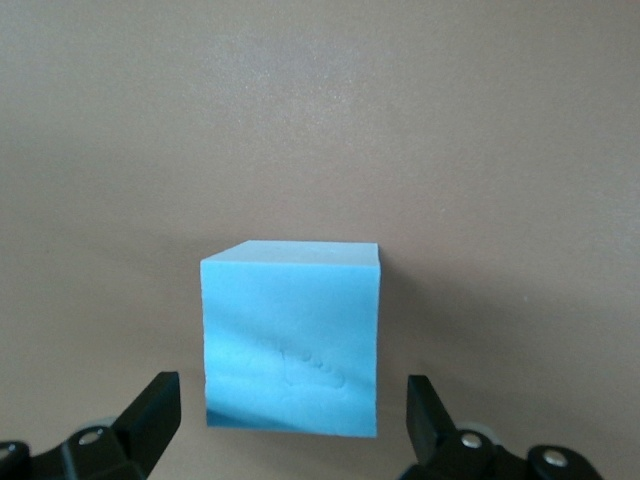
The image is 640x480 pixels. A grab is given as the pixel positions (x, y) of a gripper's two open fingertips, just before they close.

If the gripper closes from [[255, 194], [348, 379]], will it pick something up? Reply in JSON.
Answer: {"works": false, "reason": "finger_hits_object"}

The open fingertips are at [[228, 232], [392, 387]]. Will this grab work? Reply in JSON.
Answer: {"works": true}

